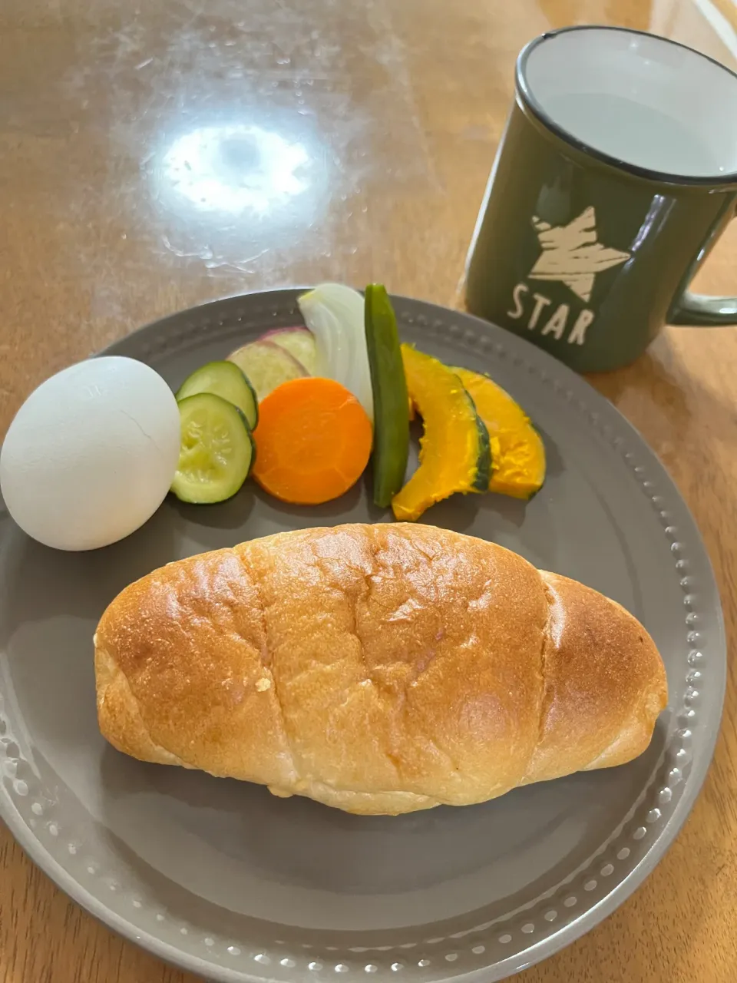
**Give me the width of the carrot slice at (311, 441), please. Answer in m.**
approx. 0.032 m

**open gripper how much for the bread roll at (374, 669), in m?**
approx. 0.066 m

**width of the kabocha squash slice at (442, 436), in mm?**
approx. 19 mm

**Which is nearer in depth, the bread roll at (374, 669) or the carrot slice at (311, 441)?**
the bread roll

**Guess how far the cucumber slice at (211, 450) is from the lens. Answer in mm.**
approx. 299 mm

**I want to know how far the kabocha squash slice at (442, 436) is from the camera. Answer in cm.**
approx. 30.9 cm

